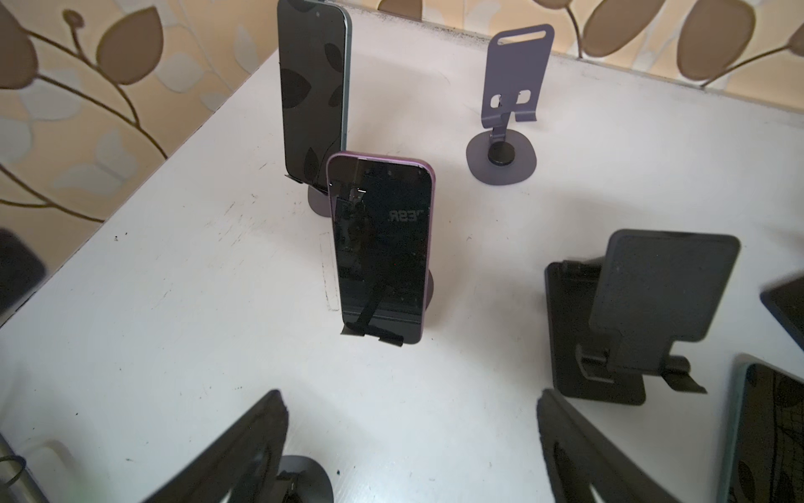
Q: x, y, z in m of the purple-edged phone relative to the camera (x forward, y right, z up)?
A: (0.181, -0.020, 0.032)
